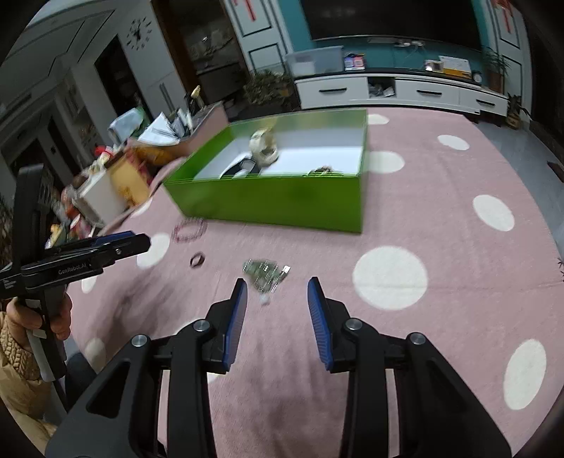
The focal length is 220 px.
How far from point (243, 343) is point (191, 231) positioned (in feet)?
0.640

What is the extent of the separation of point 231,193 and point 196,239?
94 mm

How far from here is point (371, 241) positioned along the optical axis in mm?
212

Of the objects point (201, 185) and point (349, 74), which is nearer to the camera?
point (201, 185)

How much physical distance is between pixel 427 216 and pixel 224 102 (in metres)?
3.605

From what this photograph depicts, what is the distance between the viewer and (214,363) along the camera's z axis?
0.064 meters

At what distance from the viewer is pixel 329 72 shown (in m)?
1.411

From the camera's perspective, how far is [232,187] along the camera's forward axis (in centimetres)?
23.7

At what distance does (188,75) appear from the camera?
2.033 metres

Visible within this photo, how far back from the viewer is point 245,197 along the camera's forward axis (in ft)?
0.800

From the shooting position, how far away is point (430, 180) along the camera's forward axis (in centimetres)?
24.6

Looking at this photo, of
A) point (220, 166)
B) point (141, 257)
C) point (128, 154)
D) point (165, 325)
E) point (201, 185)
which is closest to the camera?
point (165, 325)

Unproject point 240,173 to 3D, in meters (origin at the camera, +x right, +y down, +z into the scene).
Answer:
(-0.070, -0.101, 0.378)

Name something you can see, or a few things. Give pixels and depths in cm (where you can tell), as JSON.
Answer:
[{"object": "small ring", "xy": [197, 261]}, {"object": "pink bead bracelet", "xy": [189, 229]}, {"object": "green box", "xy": [268, 201], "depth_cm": 23.4}, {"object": "cream watch", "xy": [263, 148], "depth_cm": 37.0}]

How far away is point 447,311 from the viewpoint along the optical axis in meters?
0.135

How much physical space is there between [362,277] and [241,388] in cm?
14.6

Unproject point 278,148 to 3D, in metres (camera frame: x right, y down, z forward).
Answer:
(-0.001, -0.159, 0.410)

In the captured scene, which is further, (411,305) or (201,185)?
(201,185)
